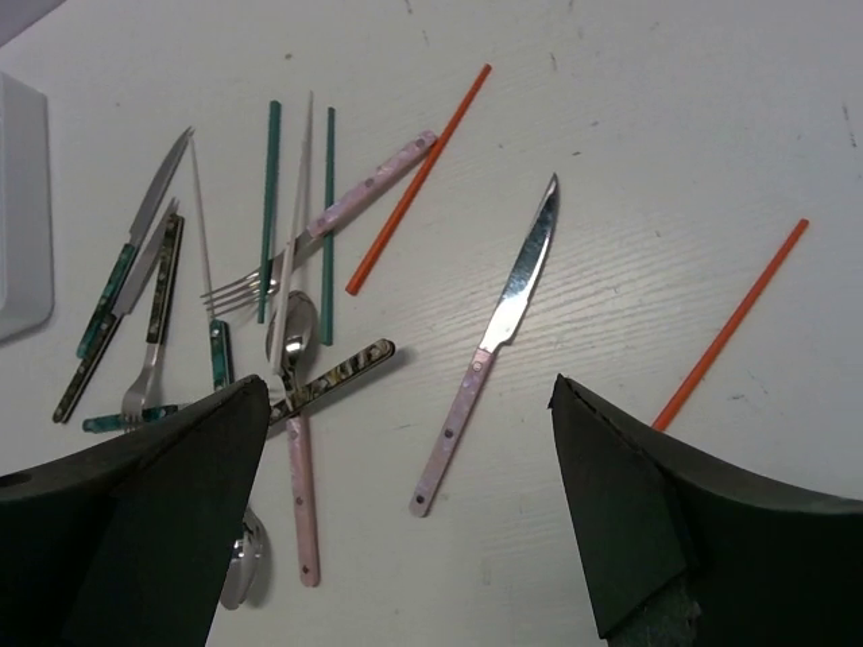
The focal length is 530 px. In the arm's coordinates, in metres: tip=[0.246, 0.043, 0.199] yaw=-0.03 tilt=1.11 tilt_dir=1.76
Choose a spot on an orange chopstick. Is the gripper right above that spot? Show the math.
Orange chopstick: at (375, 250)
Spot straight below the gripper: (545, 409)
Gap right in the picture ≈ -0.117 m
Gap up in the picture ≈ 0.113 m
Picture right, in the arm's axes = (cos(yaw), sin(yaw)) = (cos(-0.03), sin(-0.03)) = (1.000, -0.030)
Picture up, in the arm's axes = (-sin(yaw), cos(yaw)) = (0.030, 1.000)
Move = gap right · picture right + gap up · picture up = -0.117 · (1.000, -0.030) + 0.113 · (0.030, 1.000) = (-0.114, 0.117) m
New position = tip + move = (0.246, 0.043) + (-0.114, 0.117) = (0.132, 0.160) m
Distance to move = √((-0.114)² + 0.117²) = 0.163 m
Lined up (within 0.02 m)? 0.163 ≥ 0.02, so no
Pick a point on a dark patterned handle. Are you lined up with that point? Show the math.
Dark patterned handle: at (169, 252)
Spot straight below the gripper: (545, 409)
Gap right in the picture ≈ -0.317 m
Gap up in the picture ≈ 0.134 m
Picture right, in the arm's axes = (cos(yaw), sin(yaw)) = (cos(-0.03), sin(-0.03)) = (1.000, -0.030)
Picture up, in the arm's axes = (-sin(yaw), cos(yaw)) = (0.030, 1.000)
Move = gap right · picture right + gap up · picture up = -0.317 · (1.000, -0.030) + 0.134 · (0.030, 1.000) = (-0.313, 0.144) m
New position = tip + move = (0.246, 0.043) + (-0.313, 0.144) = (-0.067, 0.187) m
Distance to move = √((-0.313)² + 0.144²) = 0.345 m
Lined up (within 0.02 m)? 0.345 ≥ 0.02, so no
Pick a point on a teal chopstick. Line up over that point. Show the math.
Teal chopstick: at (274, 128)
Spot straight below the gripper: (545, 409)
Gap right in the picture ≈ -0.214 m
Gap up in the picture ≈ 0.228 m
Picture right, in the arm's axes = (cos(yaw), sin(yaw)) = (cos(-0.03), sin(-0.03)) = (1.000, -0.030)
Picture up, in the arm's axes = (-sin(yaw), cos(yaw)) = (0.030, 1.000)
Move = gap right · picture right + gap up · picture up = -0.214 · (1.000, -0.030) + 0.228 · (0.030, 1.000) = (-0.207, 0.234) m
New position = tip + move = (0.246, 0.043) + (-0.207, 0.234) = (0.039, 0.277) m
Distance to move = √((-0.207)² + 0.234²) = 0.312 m
Lined up already (within 0.02 m)? 0.312 ≥ 0.02, so no
